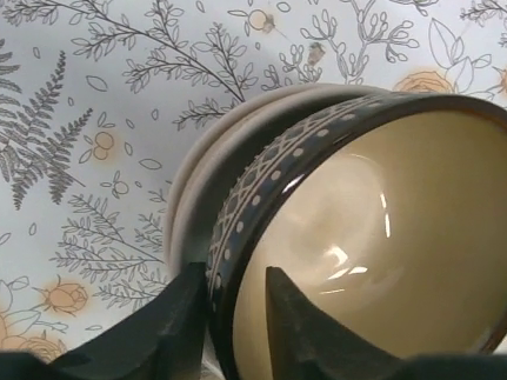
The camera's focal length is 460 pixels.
The lateral offset of the fern-print table cover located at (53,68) from the gripper fingertips is 86 mm to the left.
In the pointing direction, the distance still to close between the jaws and the fern-print table cover is 109 mm.
